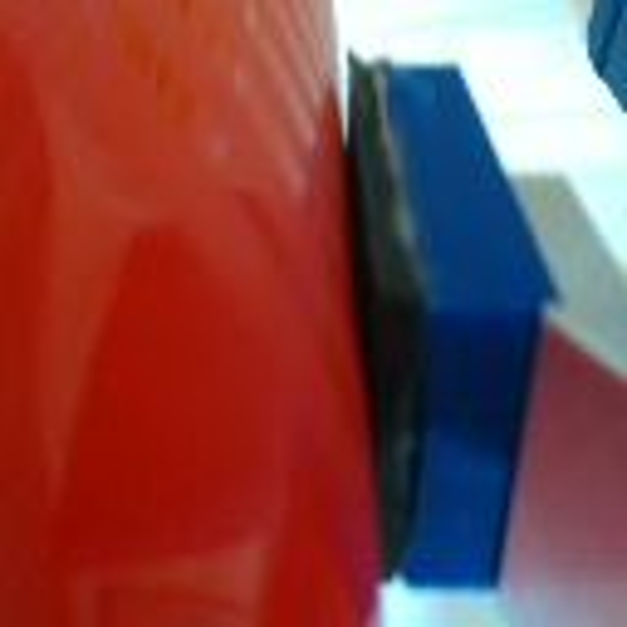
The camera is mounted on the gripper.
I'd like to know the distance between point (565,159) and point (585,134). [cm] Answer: 1.4cm
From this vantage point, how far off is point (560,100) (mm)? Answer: 345mm
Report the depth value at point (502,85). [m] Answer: 0.340m
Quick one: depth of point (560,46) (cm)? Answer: 33.1cm
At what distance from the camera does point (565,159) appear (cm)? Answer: 36.3cm
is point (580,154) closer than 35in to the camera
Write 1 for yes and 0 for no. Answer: 1
